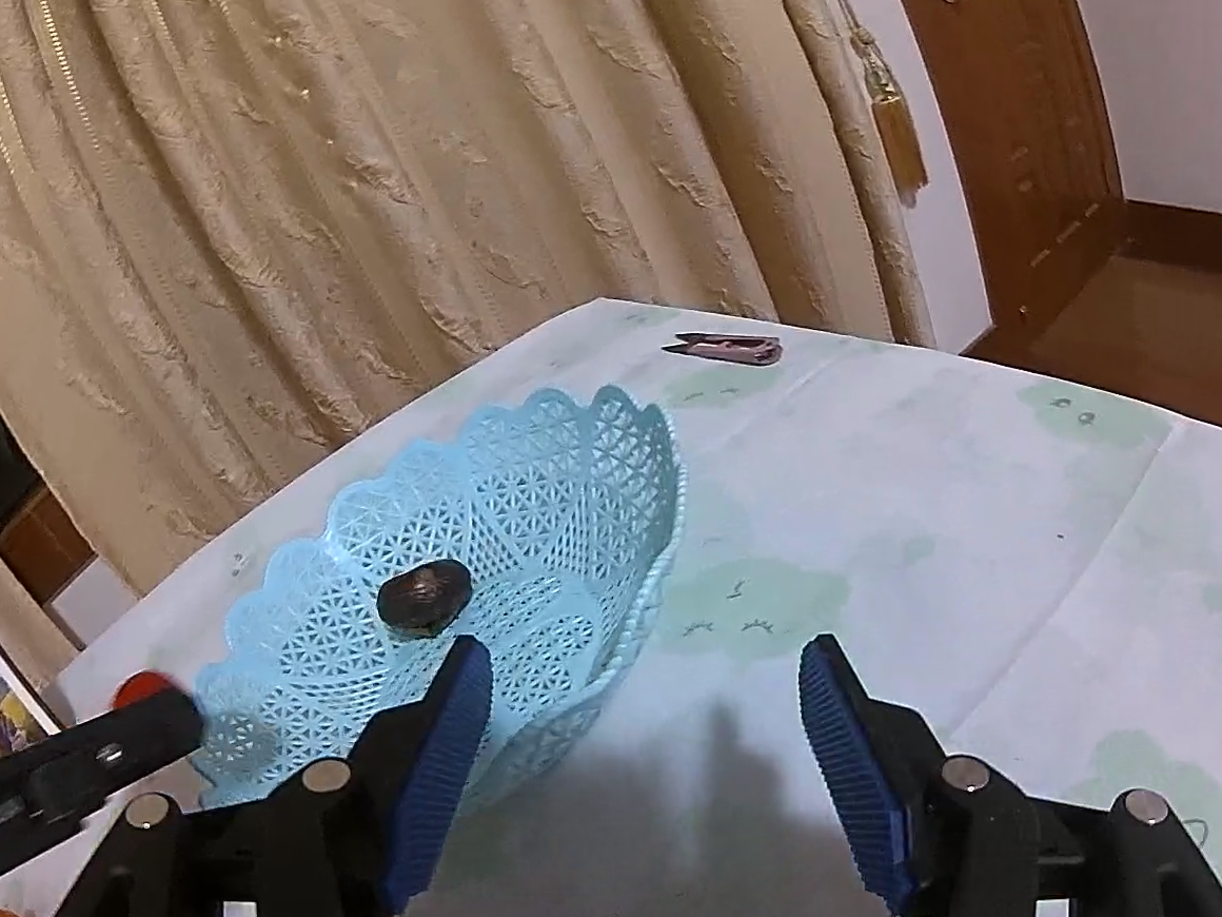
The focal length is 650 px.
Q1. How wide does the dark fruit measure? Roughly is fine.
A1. I'd estimate 0.03 m.

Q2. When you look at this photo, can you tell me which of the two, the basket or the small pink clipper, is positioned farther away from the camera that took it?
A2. The small pink clipper, it's more distant.

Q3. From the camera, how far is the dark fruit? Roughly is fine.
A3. Close to 0.25 m.

